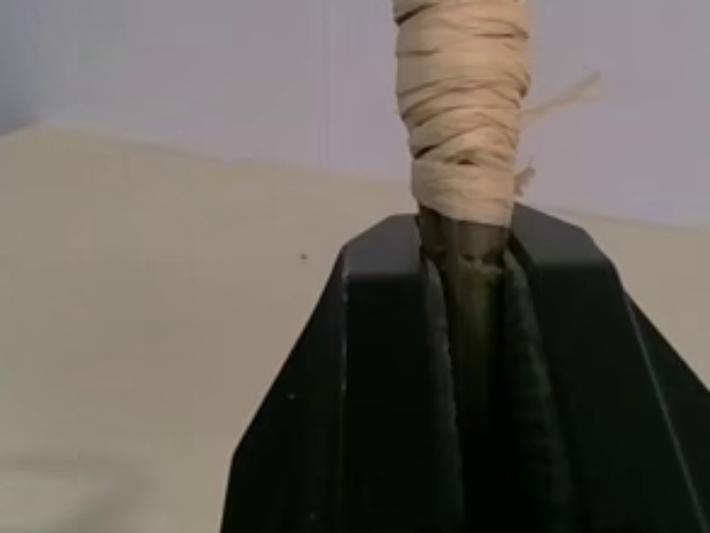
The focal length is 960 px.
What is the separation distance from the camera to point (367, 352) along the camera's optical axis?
0.230ft

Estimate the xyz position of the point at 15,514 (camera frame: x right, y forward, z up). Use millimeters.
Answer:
(-124, 361, -91)

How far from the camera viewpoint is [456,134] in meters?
0.085

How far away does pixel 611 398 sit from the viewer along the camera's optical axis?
0.218 feet

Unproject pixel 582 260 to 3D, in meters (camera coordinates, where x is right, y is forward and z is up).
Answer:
(0.019, 0.080, 0.001)

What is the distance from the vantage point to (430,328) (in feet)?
0.238

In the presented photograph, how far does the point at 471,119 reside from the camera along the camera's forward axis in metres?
0.085

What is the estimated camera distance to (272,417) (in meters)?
0.071

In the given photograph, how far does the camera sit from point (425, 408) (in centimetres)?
6.6

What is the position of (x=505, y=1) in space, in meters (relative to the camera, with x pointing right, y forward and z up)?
(0.014, 0.087, 0.025)

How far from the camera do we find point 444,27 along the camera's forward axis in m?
0.085

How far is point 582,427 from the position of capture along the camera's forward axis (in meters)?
0.064
